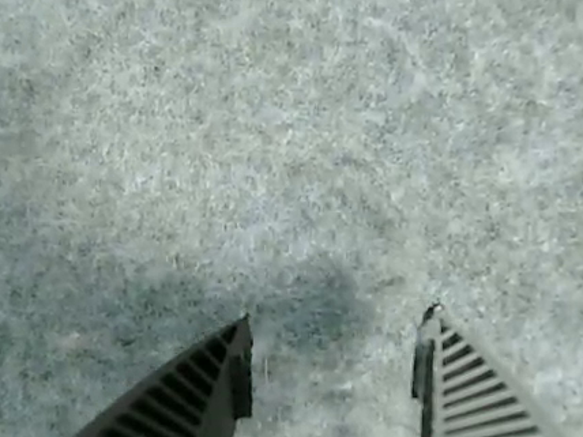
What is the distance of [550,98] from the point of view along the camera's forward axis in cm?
14.3

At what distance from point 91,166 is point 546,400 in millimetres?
126

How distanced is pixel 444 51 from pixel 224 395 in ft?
0.312

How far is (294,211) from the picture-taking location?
0.499ft

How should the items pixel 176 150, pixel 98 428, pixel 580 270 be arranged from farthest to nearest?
pixel 176 150 > pixel 580 270 > pixel 98 428

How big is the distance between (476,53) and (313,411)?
0.306 ft

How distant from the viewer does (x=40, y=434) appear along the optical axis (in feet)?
0.521

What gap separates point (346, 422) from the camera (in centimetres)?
14.4

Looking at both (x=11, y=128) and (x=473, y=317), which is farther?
(x=11, y=128)

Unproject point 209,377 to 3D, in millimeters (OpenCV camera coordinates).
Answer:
(-15, 29, 112)

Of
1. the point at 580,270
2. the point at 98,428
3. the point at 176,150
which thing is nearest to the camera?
the point at 98,428

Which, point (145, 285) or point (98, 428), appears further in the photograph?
point (145, 285)

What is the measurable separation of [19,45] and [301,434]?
0.423 feet

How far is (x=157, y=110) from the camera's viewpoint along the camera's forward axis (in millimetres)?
162

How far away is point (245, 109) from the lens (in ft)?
0.516

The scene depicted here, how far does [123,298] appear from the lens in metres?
0.158

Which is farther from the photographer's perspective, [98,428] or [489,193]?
[489,193]

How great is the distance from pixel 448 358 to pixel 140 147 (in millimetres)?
96

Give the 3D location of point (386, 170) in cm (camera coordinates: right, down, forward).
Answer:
(2.3, -1.1, 14.9)

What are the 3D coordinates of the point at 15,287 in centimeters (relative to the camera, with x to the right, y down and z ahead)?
(-7.4, 1.9, 16.5)

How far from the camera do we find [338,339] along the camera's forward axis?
5.76 inches

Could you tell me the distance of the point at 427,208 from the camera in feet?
0.479

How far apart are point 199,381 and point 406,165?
0.234 feet
